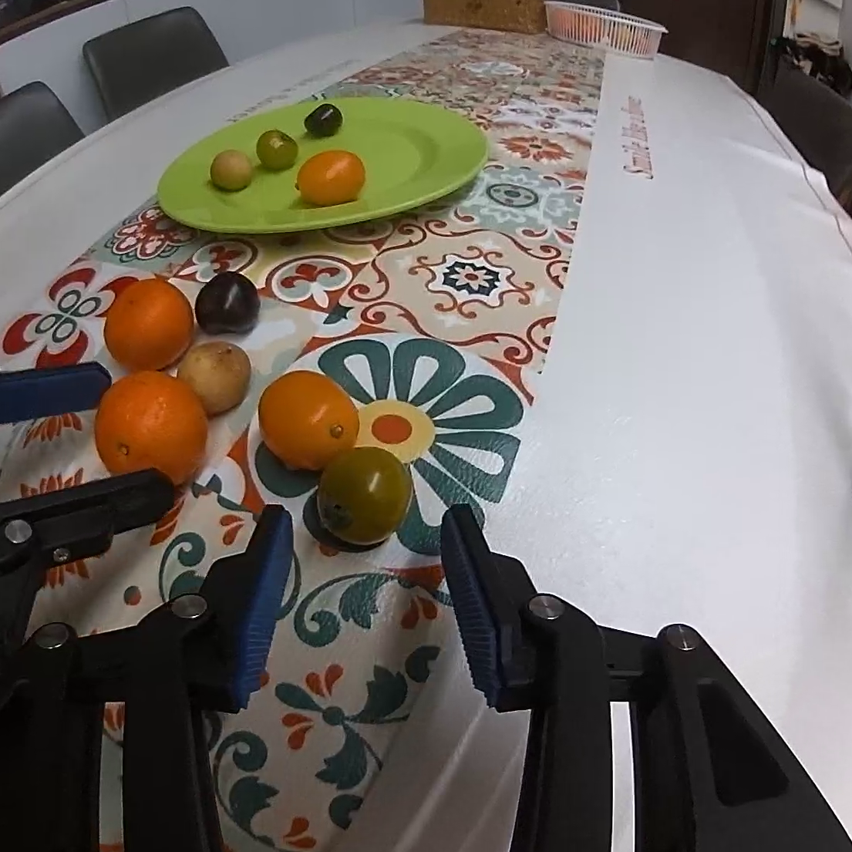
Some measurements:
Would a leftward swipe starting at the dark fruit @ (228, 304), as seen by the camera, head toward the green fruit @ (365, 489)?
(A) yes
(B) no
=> (B) no
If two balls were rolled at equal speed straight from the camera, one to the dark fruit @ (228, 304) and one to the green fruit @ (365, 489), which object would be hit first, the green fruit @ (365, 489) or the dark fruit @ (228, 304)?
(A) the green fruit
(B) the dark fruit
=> (A) the green fruit
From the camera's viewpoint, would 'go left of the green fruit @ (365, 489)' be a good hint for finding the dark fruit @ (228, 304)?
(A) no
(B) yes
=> (B) yes
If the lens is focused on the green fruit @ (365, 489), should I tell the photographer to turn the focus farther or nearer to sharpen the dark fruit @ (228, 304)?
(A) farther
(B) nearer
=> (A) farther
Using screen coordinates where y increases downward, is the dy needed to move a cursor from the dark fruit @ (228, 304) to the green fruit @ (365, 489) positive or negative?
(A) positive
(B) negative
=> (A) positive
